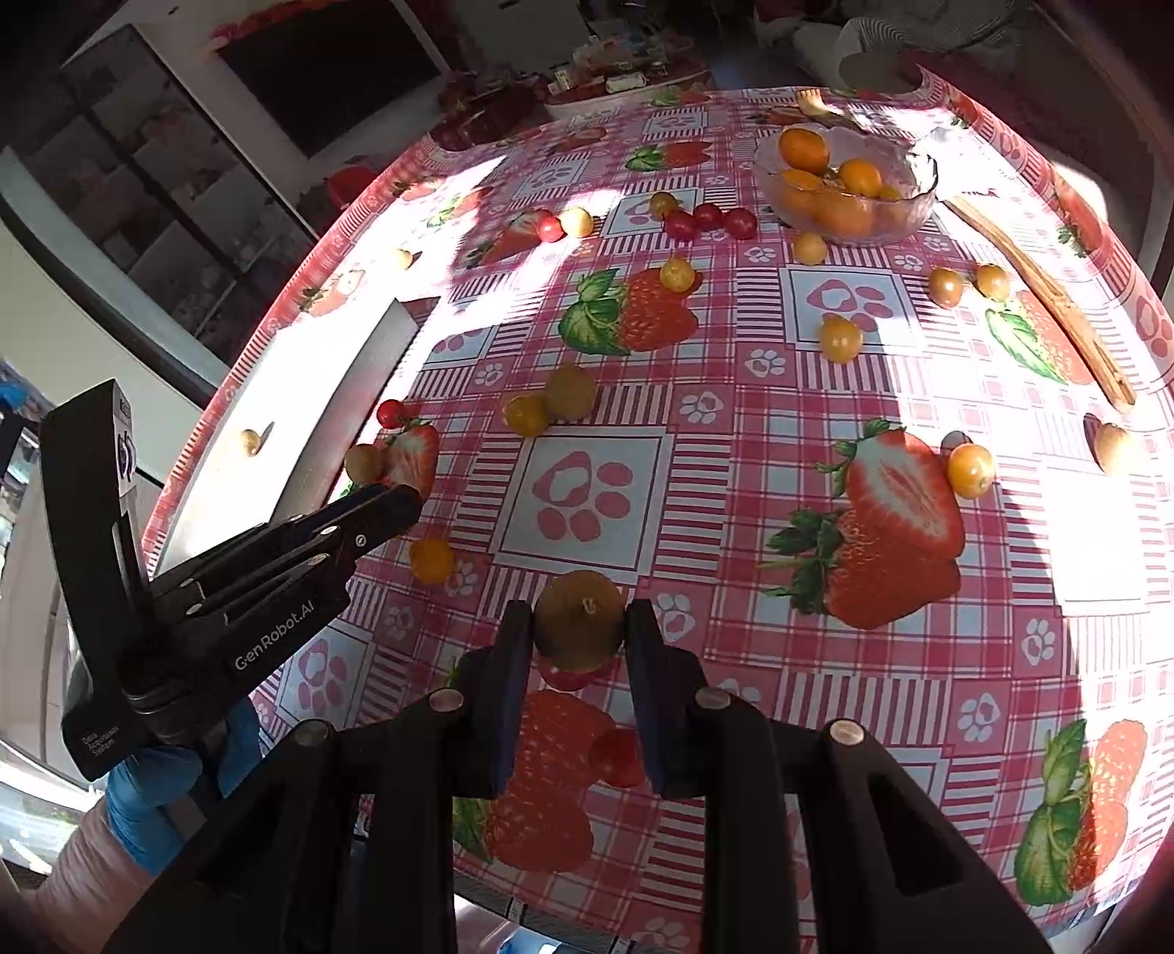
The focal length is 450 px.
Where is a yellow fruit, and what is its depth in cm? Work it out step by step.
Location: (527, 415)
Endpoints: (521, 394), (530, 437)
Span in the image = √((530 − 521)² + (437 − 394)²) = 44 px
Physical span ≈ 2.1 cm
Depth = focal length × physical span ÷ span in the image = 450 × 2.1 ÷ 44 = 21.5 cm
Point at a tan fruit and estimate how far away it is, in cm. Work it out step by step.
Location: (572, 389)
Endpoints: (563, 419), (577, 365)
Span in the image = √((577 − 563)² + (419 − 365)²) = 56 px
Physical span ≈ 2.6 cm
Depth = focal length × physical span ÷ span in the image = 450 × 2.6 ÷ 56 = 20.9 cm
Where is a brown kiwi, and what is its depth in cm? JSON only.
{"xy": [580, 604], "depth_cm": 11.2}
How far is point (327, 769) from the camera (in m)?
0.057
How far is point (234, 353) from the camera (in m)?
1.434
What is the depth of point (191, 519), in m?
0.321
